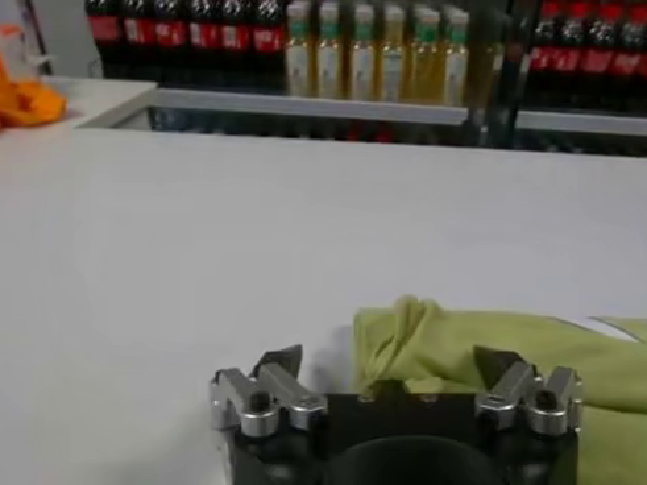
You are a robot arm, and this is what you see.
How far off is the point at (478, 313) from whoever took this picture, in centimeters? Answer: about 27.6 cm
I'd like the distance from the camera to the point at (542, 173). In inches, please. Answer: about 19.4 in
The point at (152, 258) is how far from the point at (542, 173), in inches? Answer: about 16.8 in
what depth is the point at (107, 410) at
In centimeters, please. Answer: about 22.1 cm
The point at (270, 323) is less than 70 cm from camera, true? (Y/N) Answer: Y
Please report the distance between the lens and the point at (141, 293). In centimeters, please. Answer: about 29.8 cm
